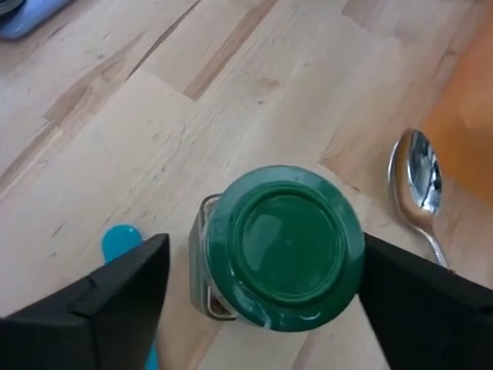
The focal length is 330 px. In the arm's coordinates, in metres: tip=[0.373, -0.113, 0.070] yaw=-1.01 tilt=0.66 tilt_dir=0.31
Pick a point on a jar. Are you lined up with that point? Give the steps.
Jar: pixel (275, 237)
Spot straight below the gripper: (260, 246)
Error right in the picture: about -0.001 m
Error up in the picture: about 0.000 m
Picture right, in the arm's axes = (cos(yaw), sin(yaw)) = (cos(-1.01), sin(-1.01)) = (0.532, -0.847)
Picture up, in the arm's axes = (-sin(yaw), cos(yaw)) = (0.847, 0.532)
Move = error right * picture right + error up * picture up = -0.001 * (0.532, -0.847) + 0.000 * (0.847, 0.532) = (-0.001, 0.001) m
Goal = tip + move = (0.373, -0.113) + (-0.001, 0.001) = (0.372, -0.112) m
Length of the move = sqrt((-0.001)^2 + 0.001^2) = 0.001 m
Lined up (within 0.02 m)? 0.001 < 0.02, so yes
